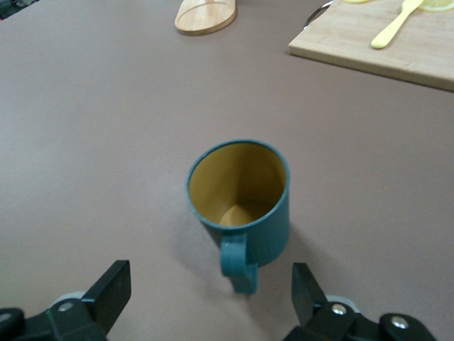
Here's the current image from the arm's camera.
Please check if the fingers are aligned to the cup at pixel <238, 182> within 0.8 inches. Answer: No.
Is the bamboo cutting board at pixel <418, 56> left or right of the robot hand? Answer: right
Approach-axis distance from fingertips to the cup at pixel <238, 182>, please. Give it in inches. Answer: 4.7
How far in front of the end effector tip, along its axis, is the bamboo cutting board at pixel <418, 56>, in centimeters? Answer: 23.0
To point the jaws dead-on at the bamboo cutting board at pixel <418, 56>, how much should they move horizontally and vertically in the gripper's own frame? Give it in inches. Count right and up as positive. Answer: (10.7, 8.0)
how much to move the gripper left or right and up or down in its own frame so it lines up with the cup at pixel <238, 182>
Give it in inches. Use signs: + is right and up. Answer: (0.8, 1.7)
